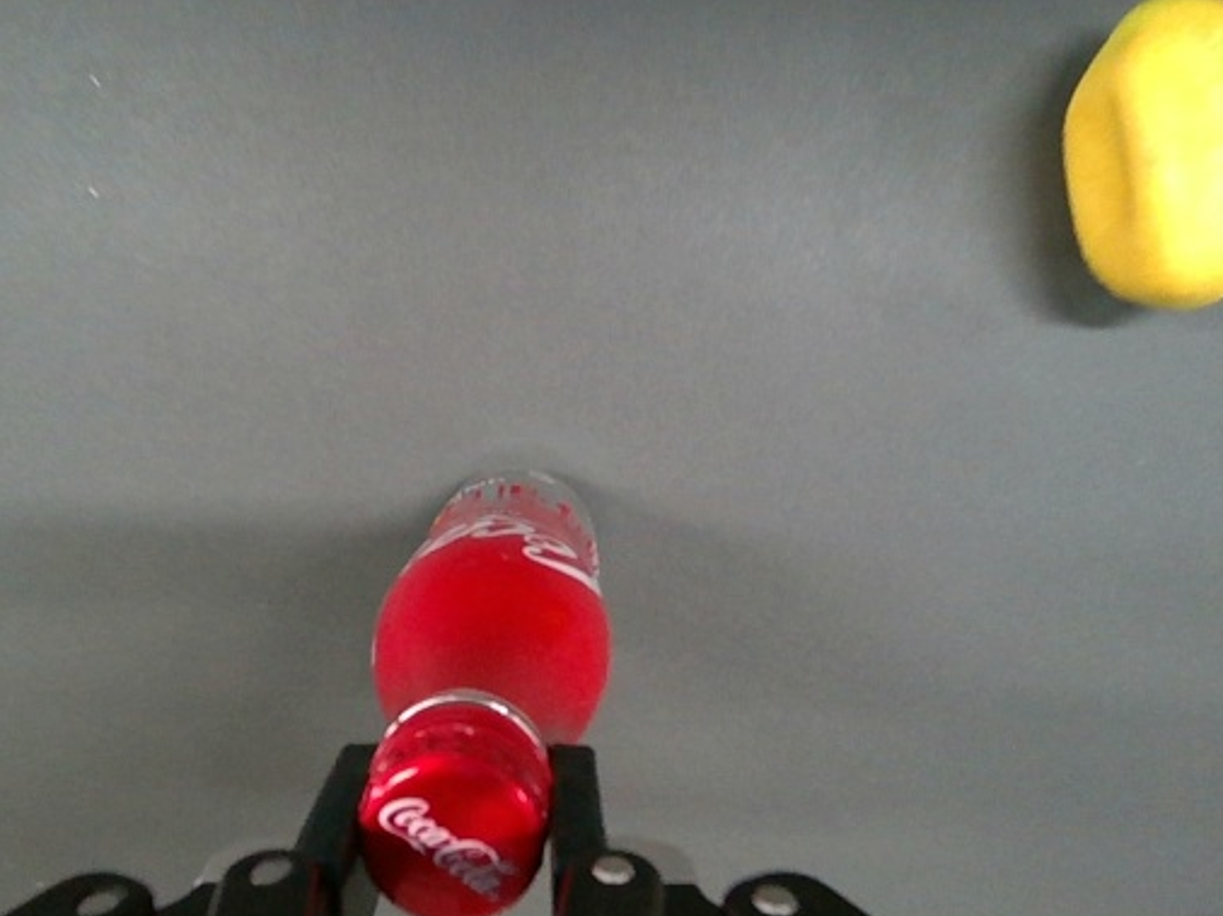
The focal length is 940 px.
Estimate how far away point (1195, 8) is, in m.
0.249
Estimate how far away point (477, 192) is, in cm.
30.2
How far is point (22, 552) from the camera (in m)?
0.329
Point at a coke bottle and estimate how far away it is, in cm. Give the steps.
Position in the image: (491, 624)
Edge pixels: (377, 688), (596, 705)
Span in pixels = √((596 - 377)² + (705 - 688)²) = 220 px
Physical span ≈ 4.4 cm
Depth = focal length · physical span / span in pixels = 940 · 4.4 / 220 = 18.8 cm
